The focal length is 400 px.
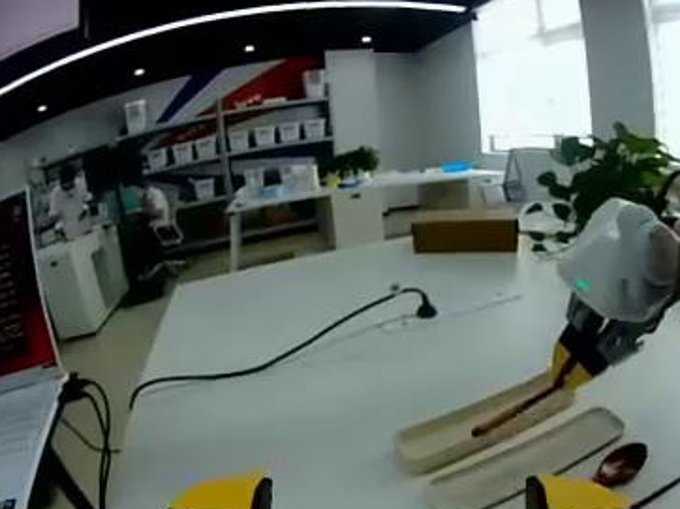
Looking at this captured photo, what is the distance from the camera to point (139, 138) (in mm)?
5478

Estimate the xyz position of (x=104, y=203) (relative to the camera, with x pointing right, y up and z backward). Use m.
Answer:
(-2.642, 0.619, -3.836)

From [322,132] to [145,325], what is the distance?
12.392 feet

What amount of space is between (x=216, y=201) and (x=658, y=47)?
218.59 inches

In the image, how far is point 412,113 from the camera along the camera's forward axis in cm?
609.3

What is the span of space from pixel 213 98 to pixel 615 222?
20.773 feet

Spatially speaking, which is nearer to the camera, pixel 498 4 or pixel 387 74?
pixel 498 4

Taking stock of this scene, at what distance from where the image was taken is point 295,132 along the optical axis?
5.643 meters

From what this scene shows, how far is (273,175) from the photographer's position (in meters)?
5.632

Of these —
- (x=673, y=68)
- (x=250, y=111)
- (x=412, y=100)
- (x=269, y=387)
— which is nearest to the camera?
(x=269, y=387)

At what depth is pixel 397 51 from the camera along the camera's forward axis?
5.874 m

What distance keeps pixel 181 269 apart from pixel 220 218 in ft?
3.781

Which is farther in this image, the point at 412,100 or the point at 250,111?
the point at 412,100

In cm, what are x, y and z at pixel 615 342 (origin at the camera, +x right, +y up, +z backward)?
(21.8, -6.7, -25.6)

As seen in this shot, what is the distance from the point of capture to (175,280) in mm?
4312

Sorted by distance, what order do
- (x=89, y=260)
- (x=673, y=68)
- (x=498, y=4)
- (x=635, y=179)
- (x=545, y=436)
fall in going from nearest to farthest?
(x=545, y=436) < (x=635, y=179) < (x=673, y=68) < (x=89, y=260) < (x=498, y=4)

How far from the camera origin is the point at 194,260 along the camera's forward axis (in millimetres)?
5109

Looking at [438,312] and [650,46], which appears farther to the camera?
[650,46]

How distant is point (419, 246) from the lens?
1.124m

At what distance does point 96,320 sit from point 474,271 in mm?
3538

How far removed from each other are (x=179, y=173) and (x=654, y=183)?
583.8cm

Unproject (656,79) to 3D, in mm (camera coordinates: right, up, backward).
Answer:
(2235, 1415, -2042)

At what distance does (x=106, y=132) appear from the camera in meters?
5.384
